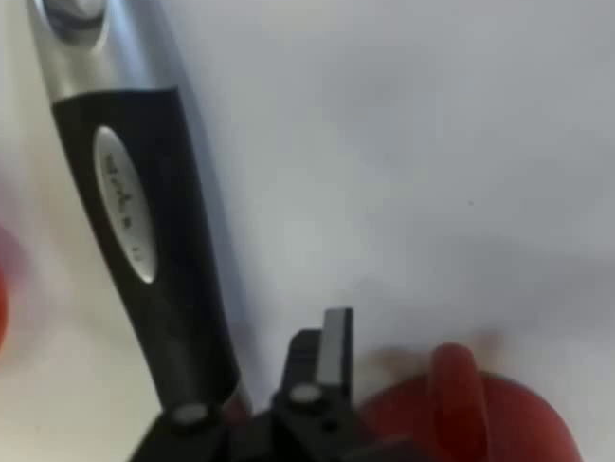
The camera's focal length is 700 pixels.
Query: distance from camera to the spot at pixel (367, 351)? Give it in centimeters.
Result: roughly 21.1 cm
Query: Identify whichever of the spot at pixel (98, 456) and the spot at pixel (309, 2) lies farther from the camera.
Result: the spot at pixel (98, 456)
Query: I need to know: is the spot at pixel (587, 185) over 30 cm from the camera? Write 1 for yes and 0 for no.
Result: 0
